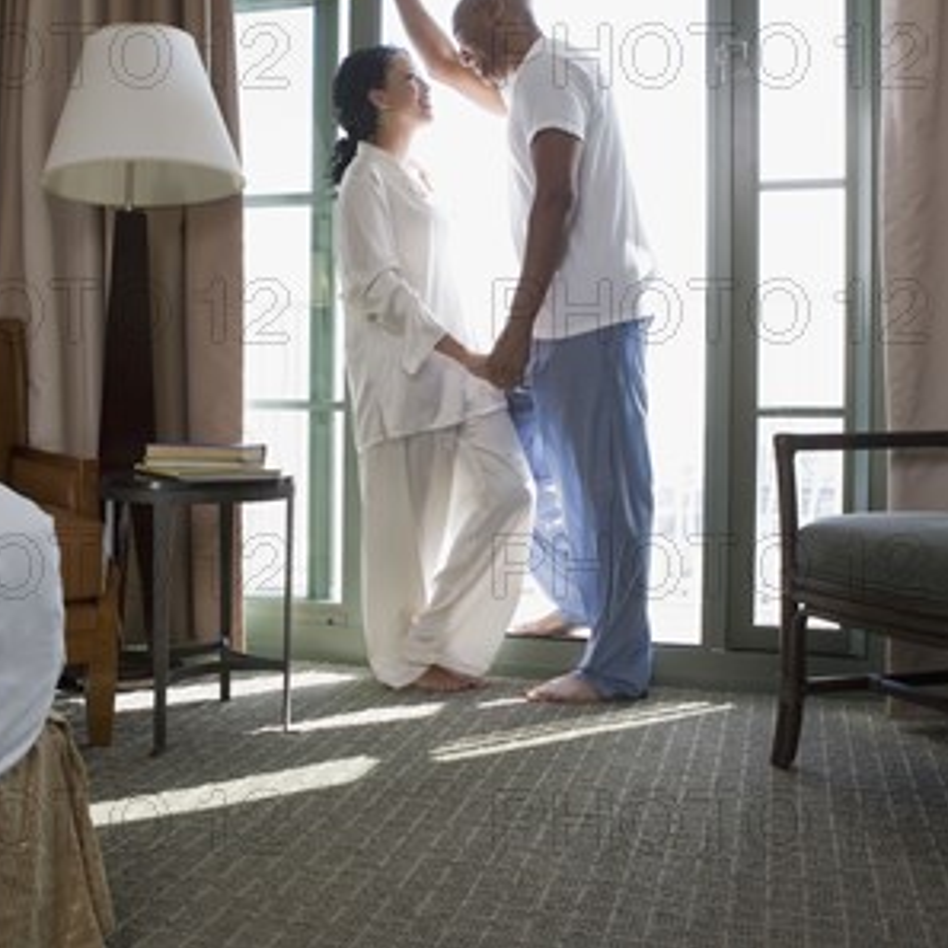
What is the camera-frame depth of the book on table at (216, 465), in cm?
283.0
